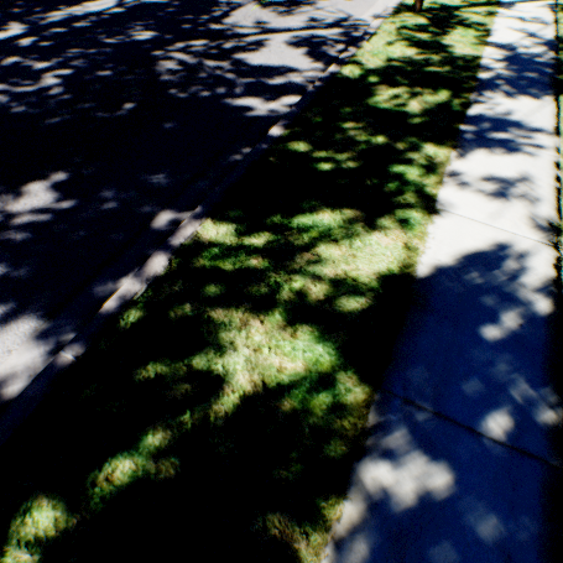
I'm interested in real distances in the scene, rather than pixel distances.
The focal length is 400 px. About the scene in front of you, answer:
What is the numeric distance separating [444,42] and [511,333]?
20.9ft

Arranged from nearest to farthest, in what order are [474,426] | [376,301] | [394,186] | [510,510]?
[510,510], [474,426], [376,301], [394,186]

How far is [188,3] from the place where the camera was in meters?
8.00

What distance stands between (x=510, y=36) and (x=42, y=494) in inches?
393

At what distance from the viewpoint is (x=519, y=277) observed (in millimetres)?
3683

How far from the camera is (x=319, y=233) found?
149 inches

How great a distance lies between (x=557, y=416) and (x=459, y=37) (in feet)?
24.1

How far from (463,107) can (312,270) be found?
3991 millimetres

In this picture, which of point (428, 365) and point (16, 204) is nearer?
point (428, 365)

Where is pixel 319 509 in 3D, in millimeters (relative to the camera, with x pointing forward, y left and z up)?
(2291, -209, -1295)

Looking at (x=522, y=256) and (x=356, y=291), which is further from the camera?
(x=522, y=256)

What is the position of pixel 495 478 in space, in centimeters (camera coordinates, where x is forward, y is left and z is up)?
(254, -129, -120)

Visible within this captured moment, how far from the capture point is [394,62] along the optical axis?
659 cm

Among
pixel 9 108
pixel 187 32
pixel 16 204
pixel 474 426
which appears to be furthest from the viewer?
pixel 187 32

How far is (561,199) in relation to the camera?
452 cm

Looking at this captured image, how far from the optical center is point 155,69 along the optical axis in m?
5.91

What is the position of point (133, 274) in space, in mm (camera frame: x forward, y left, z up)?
(3364, 1305, 64)

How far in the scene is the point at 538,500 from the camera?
8.17 feet

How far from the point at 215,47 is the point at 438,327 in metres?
6.03

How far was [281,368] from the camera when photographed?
283 centimetres

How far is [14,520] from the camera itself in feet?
6.72

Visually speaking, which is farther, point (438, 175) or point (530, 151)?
point (530, 151)

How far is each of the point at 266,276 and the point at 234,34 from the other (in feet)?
19.3
